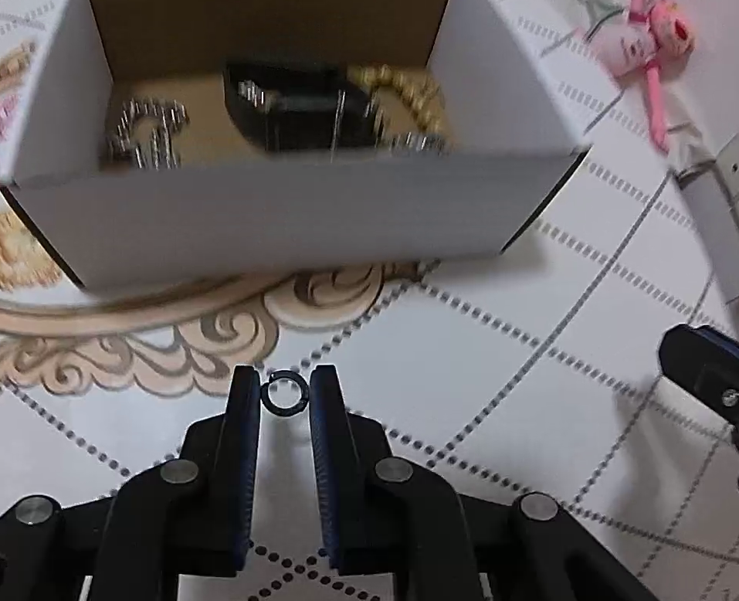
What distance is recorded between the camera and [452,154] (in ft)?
0.399

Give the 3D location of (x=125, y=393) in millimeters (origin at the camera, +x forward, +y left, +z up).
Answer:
(145, 82, -34)

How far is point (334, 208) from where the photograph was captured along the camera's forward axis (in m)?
0.139

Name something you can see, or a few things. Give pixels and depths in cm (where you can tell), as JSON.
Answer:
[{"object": "silver chain", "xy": [147, 129]}, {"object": "open cardboard box", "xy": [278, 218], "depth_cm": 13.7}, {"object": "small black ring", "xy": [283, 393]}]

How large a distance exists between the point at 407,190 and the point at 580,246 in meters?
0.115

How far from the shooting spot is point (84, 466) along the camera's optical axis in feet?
0.434

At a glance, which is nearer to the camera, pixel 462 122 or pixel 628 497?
pixel 628 497

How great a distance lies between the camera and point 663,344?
0.477 feet

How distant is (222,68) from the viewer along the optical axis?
20.1 cm

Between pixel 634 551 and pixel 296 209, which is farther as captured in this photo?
pixel 634 551

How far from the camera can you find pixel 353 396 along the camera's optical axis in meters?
0.163

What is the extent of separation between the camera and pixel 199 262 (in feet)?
0.503

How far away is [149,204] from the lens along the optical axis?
4.59 inches

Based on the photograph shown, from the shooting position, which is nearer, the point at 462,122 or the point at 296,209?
the point at 296,209

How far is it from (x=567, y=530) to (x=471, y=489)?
0.101m

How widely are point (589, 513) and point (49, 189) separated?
0.712 feet

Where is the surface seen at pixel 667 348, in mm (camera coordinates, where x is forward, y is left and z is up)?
(144, -107, -19)

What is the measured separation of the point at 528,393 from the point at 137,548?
0.154 m
